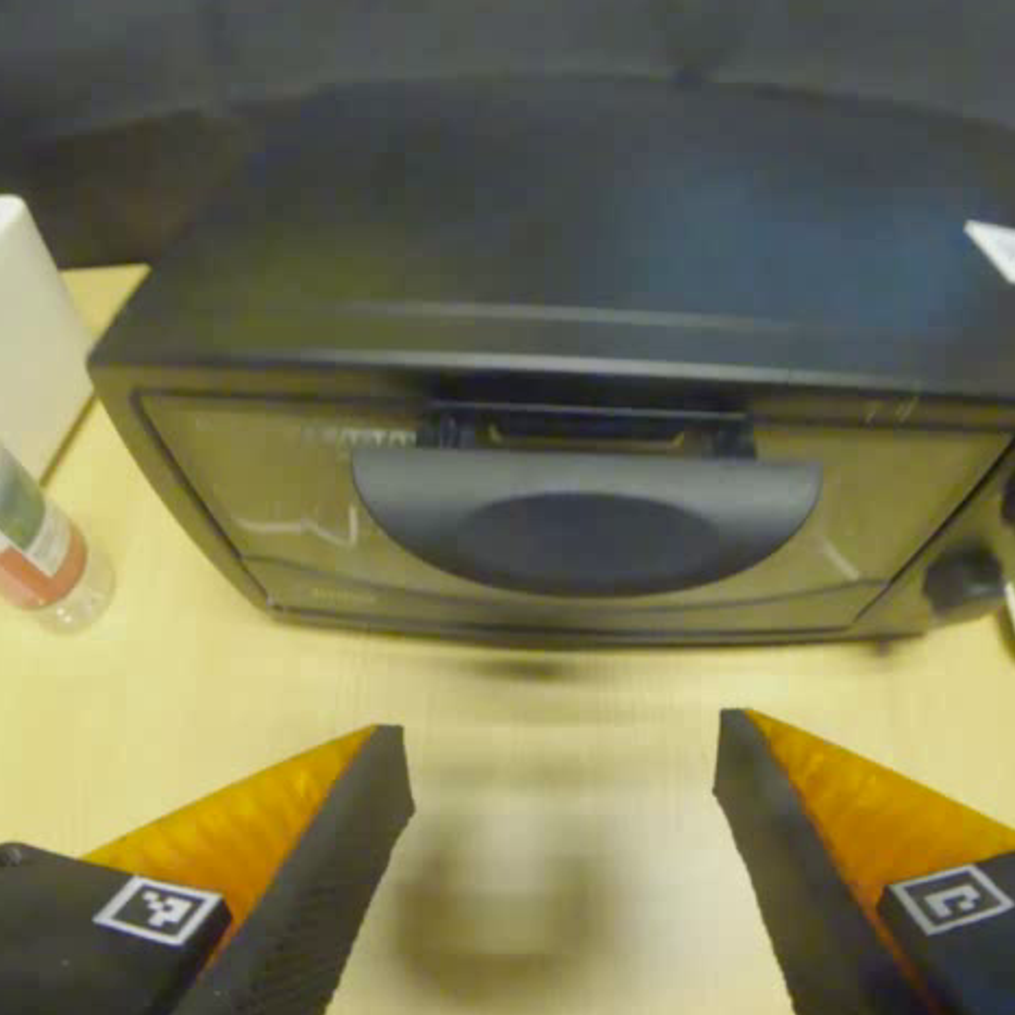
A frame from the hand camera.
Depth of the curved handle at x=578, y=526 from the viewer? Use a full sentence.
The camera is separated from the curved handle at x=578, y=526 by 15.4 centimeters.
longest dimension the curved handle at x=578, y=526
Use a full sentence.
The span of the curved handle at x=578, y=526 along its longest direction is 9.8 centimeters.
